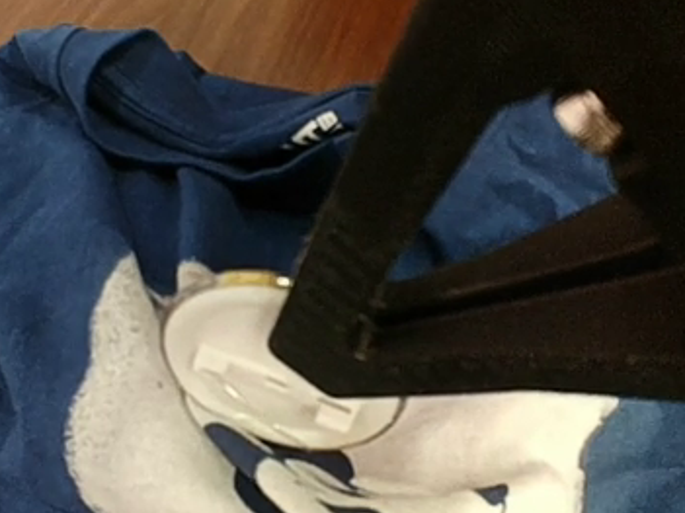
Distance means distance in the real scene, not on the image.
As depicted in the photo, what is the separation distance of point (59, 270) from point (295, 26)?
16.9cm

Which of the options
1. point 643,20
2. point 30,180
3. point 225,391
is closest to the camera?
point 643,20

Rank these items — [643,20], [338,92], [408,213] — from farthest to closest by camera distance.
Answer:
[338,92] > [408,213] > [643,20]

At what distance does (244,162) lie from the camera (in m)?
0.213

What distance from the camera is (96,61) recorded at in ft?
0.672

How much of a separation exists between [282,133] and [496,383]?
0.146 m

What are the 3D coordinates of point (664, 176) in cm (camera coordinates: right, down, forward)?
(2.5, -0.6, 4.6)

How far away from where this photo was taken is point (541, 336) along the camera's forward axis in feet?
0.253

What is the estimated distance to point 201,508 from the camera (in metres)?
0.114

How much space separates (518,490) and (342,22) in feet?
0.690

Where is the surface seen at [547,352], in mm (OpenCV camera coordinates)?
(24, 11, 75)

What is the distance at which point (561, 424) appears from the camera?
0.170m

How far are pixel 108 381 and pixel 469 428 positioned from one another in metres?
0.087

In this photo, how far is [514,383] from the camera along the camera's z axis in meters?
0.079

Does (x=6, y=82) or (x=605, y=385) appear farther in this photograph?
(x=6, y=82)

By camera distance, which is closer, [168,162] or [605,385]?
[605,385]

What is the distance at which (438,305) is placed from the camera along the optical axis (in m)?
0.091

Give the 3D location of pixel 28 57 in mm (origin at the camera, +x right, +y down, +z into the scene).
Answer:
(-120, -75, 224)

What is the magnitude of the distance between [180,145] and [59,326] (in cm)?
8.9

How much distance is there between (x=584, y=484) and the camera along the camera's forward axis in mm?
168

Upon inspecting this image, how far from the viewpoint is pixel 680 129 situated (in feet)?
0.139

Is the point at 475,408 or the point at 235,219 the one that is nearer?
the point at 475,408
